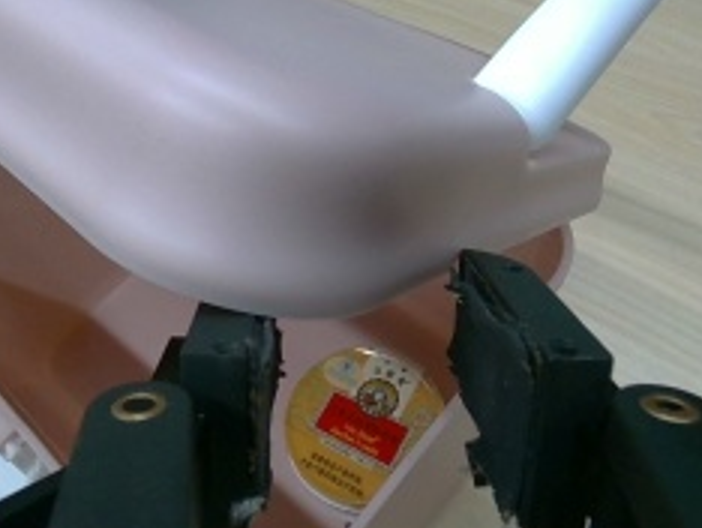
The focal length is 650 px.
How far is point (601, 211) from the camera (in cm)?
34.5
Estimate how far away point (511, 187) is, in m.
0.12
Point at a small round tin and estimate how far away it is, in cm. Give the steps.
Pixel: (367, 418)
Opposite edges: (304, 481), (399, 357)
Span in the image = sqrt((399 - 304)^2 + (481 - 357)^2) = 156 px
True span: about 6.7 cm
Depth = focal length * true span / span in the image = 650 * 6.7 / 156 = 27.9 cm
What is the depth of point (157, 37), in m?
0.08
